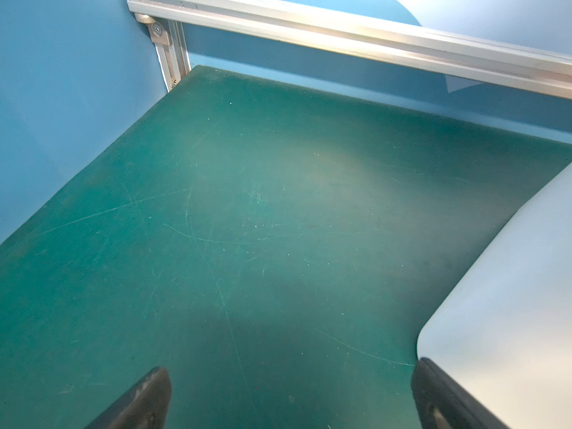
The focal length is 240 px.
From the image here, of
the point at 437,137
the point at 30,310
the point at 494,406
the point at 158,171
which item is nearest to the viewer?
the point at 494,406

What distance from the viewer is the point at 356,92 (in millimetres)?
349

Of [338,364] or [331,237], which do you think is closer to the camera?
[338,364]

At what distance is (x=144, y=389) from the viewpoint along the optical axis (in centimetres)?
7.5

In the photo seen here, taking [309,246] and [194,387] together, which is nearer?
[194,387]

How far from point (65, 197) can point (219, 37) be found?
26.5 centimetres

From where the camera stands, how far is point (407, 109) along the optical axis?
0.35 m

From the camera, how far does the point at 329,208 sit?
0.22 metres

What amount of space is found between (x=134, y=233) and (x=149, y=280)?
0.139ft

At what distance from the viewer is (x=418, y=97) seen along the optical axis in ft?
1.14

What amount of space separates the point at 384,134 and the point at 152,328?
30.3 centimetres

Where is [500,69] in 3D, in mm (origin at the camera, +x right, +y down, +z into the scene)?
(239, -150, 277)

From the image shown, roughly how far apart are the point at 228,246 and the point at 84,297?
9.8cm

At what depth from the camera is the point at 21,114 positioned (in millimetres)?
214

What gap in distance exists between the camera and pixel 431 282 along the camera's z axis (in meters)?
0.19

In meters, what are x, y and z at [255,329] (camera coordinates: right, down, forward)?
(-0.020, 0.070, 0.154)

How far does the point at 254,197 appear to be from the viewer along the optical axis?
0.22 metres

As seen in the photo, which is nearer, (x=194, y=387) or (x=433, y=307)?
(x=194, y=387)

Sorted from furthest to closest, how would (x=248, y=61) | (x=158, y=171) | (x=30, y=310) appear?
(x=248, y=61)
(x=158, y=171)
(x=30, y=310)

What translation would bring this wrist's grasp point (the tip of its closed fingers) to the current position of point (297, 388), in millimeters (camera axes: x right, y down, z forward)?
(7, 39, 45)

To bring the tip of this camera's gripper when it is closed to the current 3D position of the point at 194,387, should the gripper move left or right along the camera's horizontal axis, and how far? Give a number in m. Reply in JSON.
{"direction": "left", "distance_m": 0.052}

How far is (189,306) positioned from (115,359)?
4.7 centimetres

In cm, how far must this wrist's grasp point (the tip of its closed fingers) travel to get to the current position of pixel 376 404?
8.4

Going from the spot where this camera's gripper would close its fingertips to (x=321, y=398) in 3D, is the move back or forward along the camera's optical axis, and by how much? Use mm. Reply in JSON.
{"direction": "forward", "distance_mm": 43}

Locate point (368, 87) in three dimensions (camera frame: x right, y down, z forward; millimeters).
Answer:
(115, -163, 343)

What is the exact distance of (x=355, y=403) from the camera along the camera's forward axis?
134mm

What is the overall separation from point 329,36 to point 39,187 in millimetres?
331
